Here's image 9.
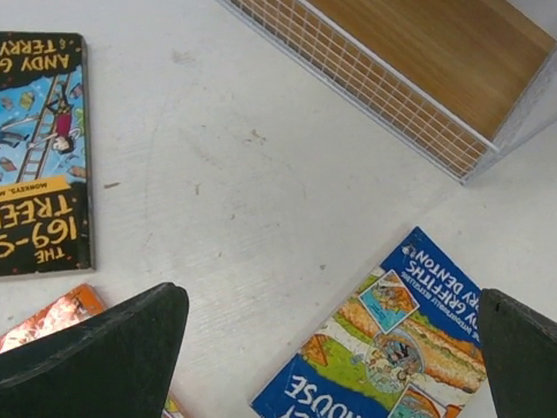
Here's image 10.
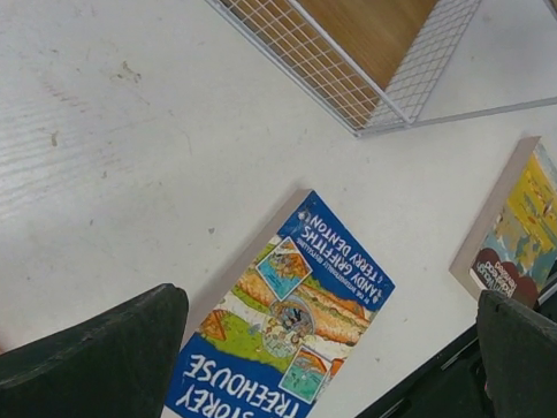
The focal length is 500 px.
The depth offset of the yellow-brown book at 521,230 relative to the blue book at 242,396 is 0.158 m.
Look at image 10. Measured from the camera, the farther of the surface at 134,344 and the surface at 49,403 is the surface at 134,344.
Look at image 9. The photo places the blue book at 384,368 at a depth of 0.379 m.
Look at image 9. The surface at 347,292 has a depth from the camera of 0.418 m.
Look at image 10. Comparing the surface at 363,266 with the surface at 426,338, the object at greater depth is the surface at 426,338.
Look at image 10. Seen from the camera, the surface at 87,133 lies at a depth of 0.361 m.
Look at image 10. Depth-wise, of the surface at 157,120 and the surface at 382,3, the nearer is the surface at 157,120.
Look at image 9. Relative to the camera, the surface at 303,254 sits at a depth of 0.424 m.
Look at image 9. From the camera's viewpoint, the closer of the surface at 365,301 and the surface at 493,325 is the surface at 493,325.
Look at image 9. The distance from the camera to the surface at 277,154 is 0.447 m.
